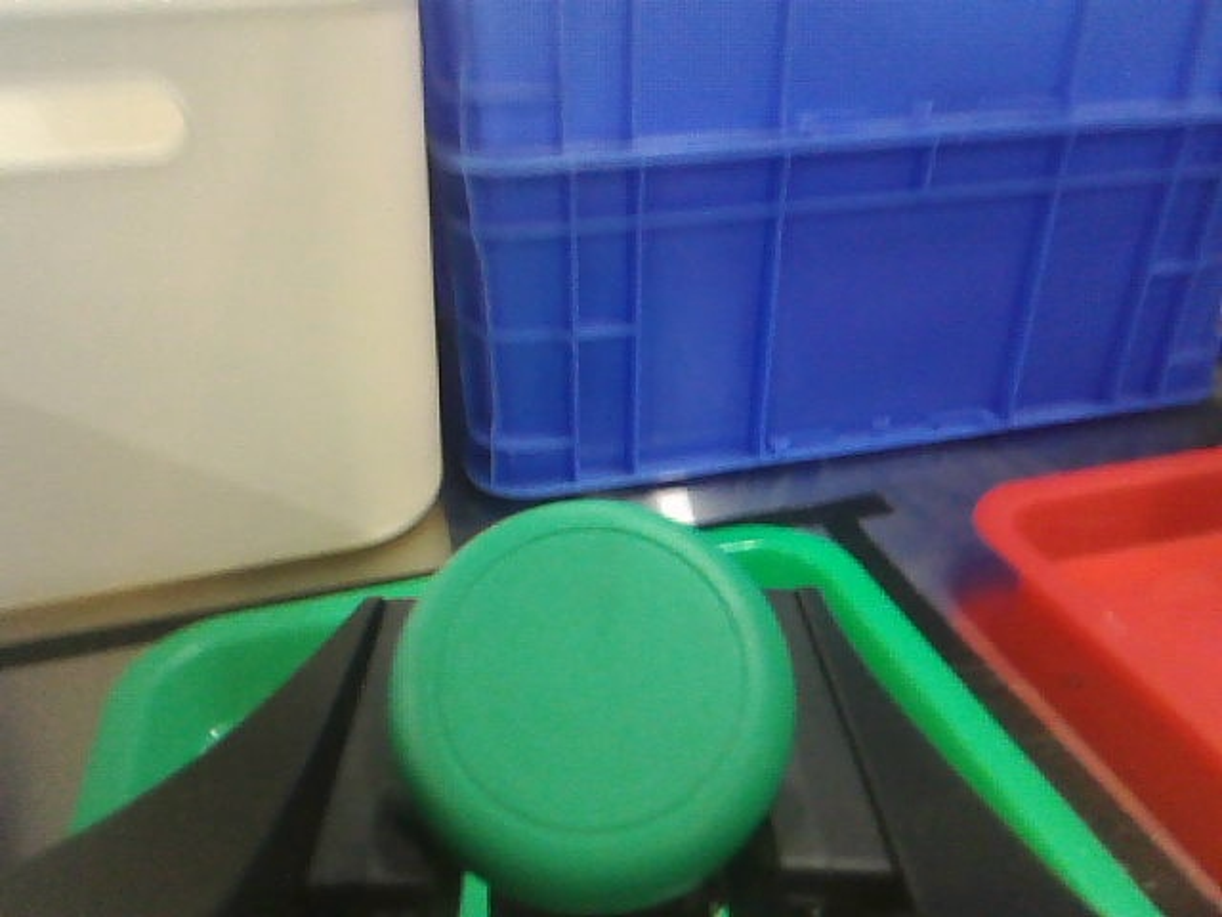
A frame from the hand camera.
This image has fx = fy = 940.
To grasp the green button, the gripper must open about 0.03 m.
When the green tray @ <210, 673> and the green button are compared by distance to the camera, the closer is the green button.
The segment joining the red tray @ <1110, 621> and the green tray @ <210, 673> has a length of 0.30 m.
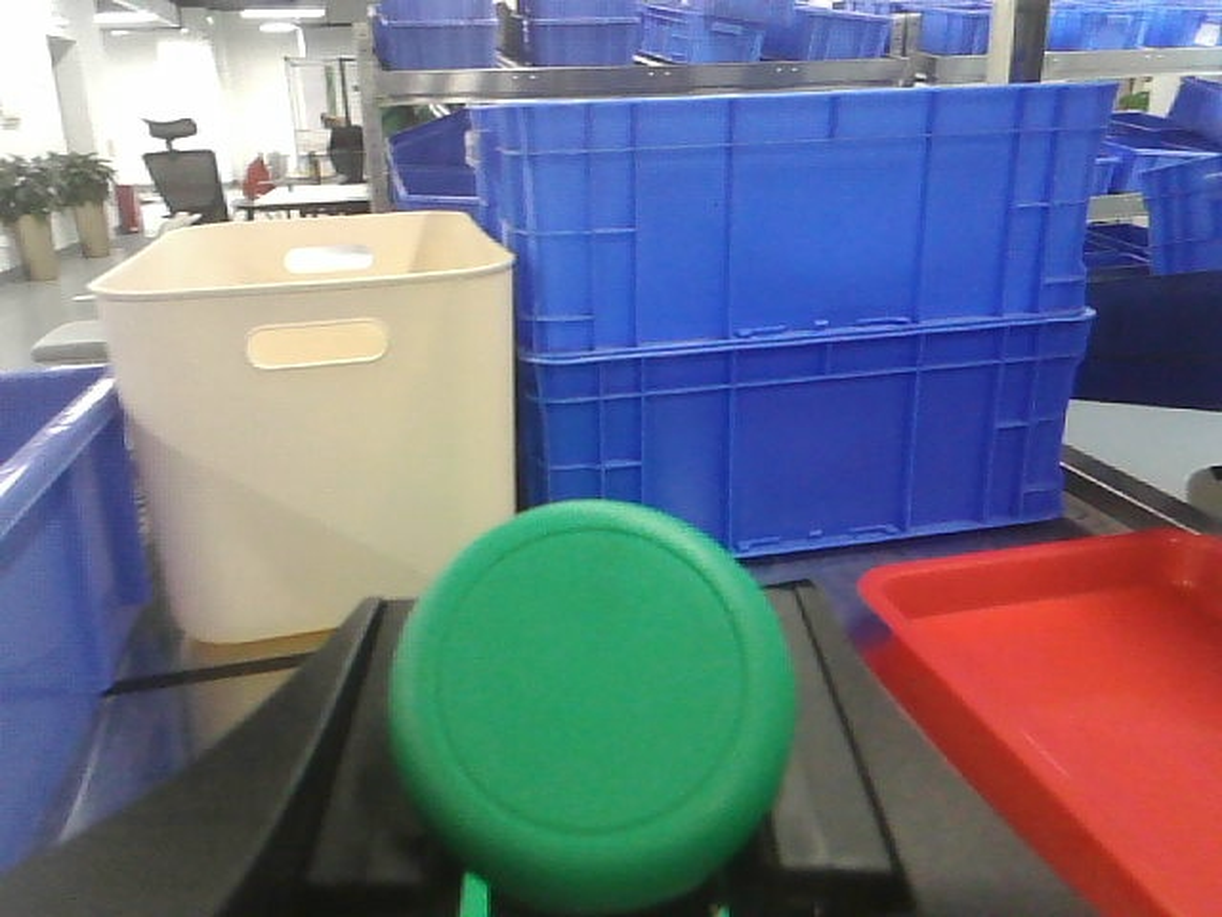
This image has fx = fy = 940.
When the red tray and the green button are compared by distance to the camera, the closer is the green button.
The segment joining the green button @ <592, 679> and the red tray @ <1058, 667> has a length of 0.55 m.
